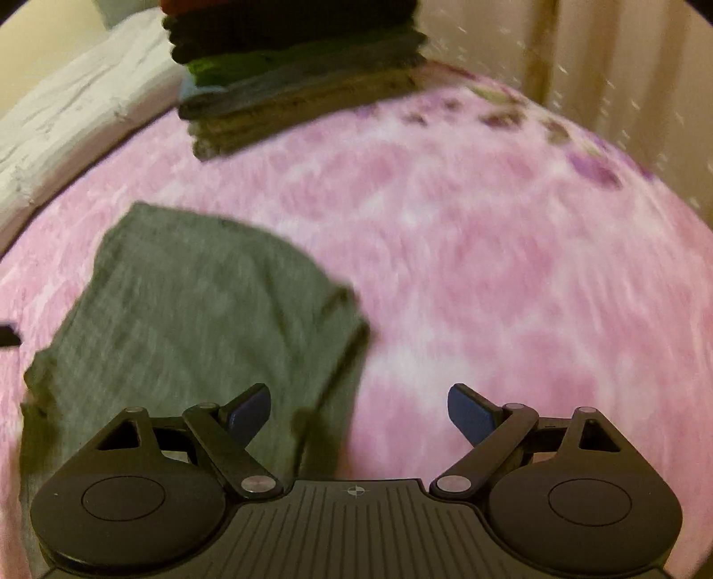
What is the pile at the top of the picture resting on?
The pile is resting on a pink patterned sheet.
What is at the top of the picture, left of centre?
A stack of folded clothes or fabric
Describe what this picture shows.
A black two-fingered gripper is over a pink patterned bed, with a loosely folded grey-green cloth on the left, a stack of folded fabric behind it and a beige curtain at the top right.
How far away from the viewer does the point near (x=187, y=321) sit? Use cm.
24.6
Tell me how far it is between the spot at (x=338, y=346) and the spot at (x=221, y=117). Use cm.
32.0
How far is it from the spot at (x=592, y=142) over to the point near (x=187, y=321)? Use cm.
44.2
